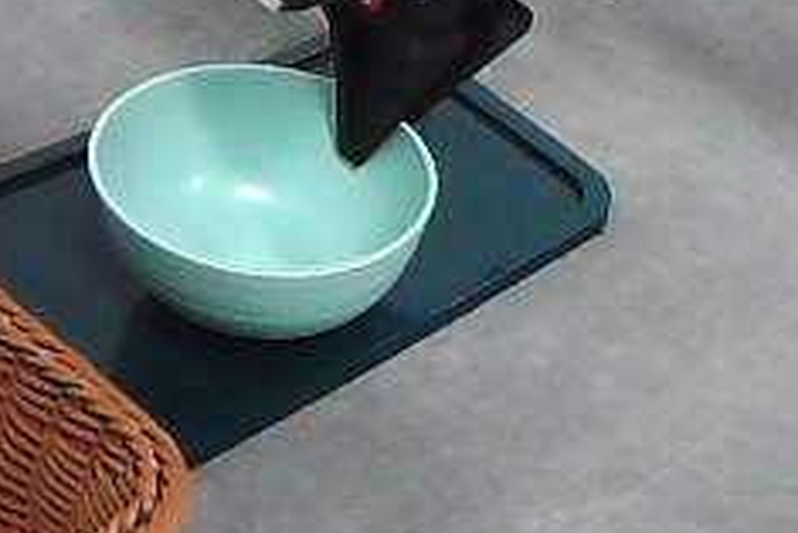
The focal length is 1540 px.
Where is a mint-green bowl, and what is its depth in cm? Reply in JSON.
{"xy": [242, 222], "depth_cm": 59.9}
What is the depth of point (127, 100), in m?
0.551
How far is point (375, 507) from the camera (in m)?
0.535
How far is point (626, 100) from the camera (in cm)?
72.1
